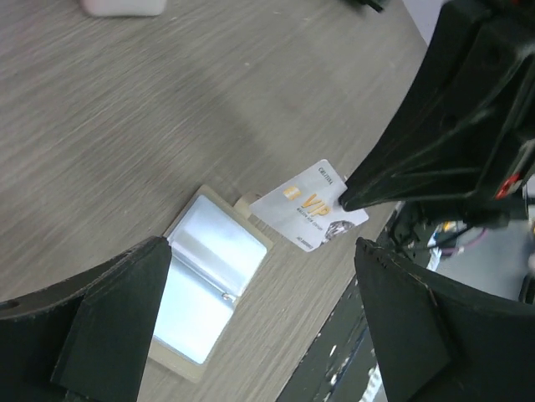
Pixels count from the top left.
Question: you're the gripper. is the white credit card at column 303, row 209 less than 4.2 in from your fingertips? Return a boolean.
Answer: true

